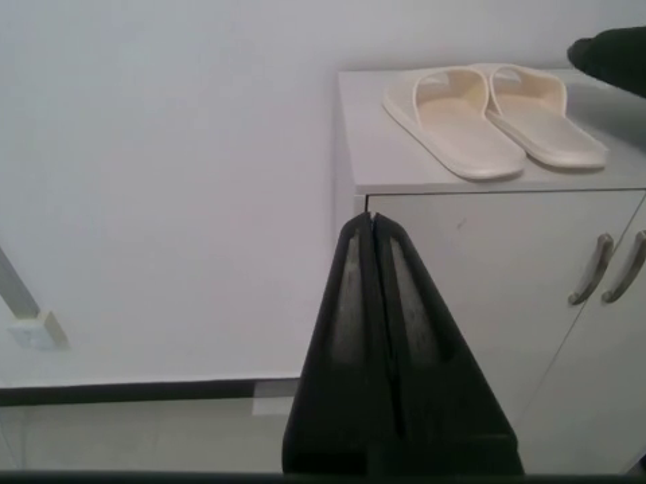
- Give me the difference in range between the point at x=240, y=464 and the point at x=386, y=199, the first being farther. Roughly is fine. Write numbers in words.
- Eighteen inches.
